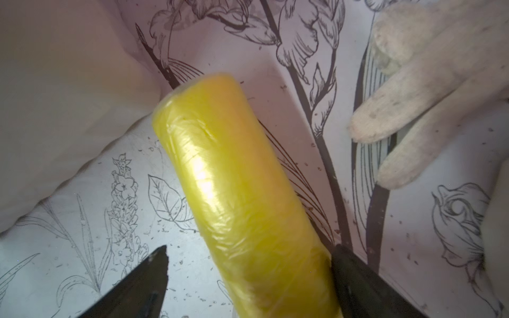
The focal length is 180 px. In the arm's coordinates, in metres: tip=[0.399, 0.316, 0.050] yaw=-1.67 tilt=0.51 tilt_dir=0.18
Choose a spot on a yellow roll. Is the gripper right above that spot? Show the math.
Yellow roll: pixel (236, 193)
Going straight down, the gripper lands at: (251, 258)
Gap right in the picture ≈ -0.006 m
Gap up in the picture ≈ 0.034 m
Picture right, in the arm's axes = (cos(yaw), sin(yaw)) = (cos(-1.67), sin(-1.67)) = (-0.099, -0.995)
Picture up, in the arm's axes = (-sin(yaw), cos(yaw)) = (0.995, -0.099)
Move = gap right × picture right + gap up × picture up = -0.006 × (-0.099, -0.995) + 0.034 × (0.995, -0.099) = (0.034, 0.003) m
New position = tip + move = (0.399, 0.316) + (0.034, 0.003) = (0.433, 0.319) m
Length of the move = √(0.034² + 0.003²) = 0.034 m
Lined up (within 0.02 m)? 0.034 ≥ 0.02, so no
